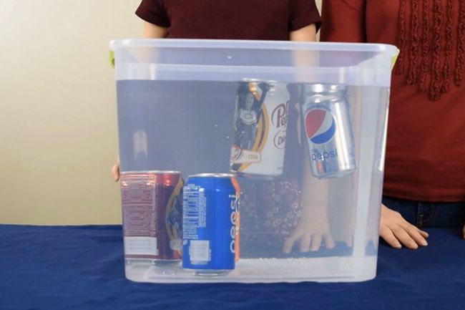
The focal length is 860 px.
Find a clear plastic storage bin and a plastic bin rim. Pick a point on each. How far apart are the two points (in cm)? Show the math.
Clear plastic storage bin: pixel (252, 155), depth ≈ 109.0 cm
Plastic bin rim: pixel (253, 45), depth ≈ 106.9 cm
Gap in the image plane ≈ 13.8 cm
Depth gap = 109.0 - 106.9 = 2.1 cm
Total distance = √(gap in the image plane² + depth gap²) = √(13.8² + 2.1²) = 14.0 cm
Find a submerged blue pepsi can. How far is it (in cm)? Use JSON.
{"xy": [209, 223], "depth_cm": 104.7}
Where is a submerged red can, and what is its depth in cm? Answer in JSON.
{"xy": [152, 215], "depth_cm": 108.0}
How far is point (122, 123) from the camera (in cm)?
108.4
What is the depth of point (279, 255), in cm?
111.7
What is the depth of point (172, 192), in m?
1.083
